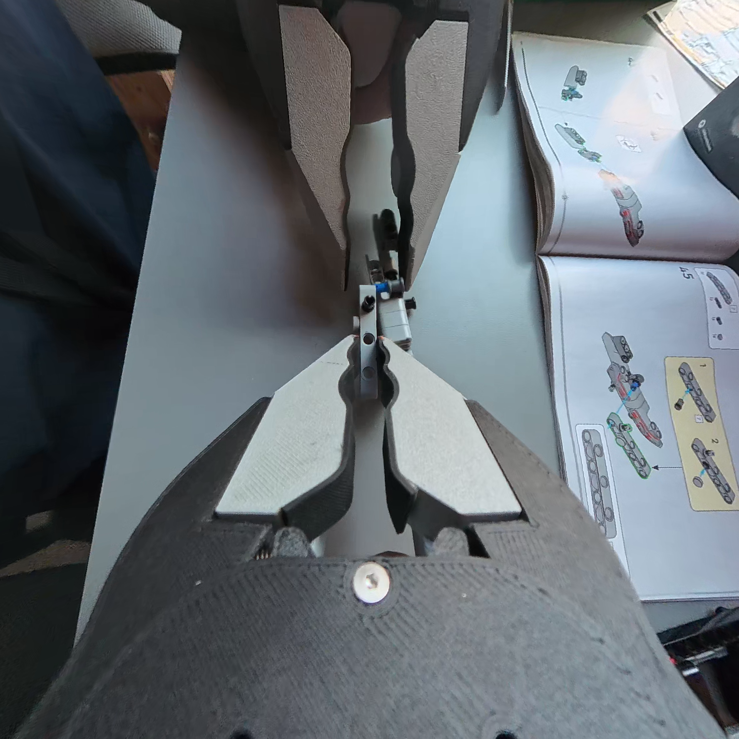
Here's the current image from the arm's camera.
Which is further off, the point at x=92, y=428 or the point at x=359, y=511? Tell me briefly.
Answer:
I think the point at x=92, y=428.
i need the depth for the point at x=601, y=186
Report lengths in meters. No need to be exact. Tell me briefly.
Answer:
Maybe 0.19 meters.
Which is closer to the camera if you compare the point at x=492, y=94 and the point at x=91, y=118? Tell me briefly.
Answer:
The point at x=91, y=118, I think.
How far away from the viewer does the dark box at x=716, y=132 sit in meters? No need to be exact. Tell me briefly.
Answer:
The camera is 0.21 meters from the dark box at x=716, y=132.
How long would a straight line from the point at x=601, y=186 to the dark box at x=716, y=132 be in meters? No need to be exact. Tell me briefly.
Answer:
About 0.11 meters apart.
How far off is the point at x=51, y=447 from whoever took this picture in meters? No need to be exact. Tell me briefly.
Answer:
Somewhere near 0.18 meters.
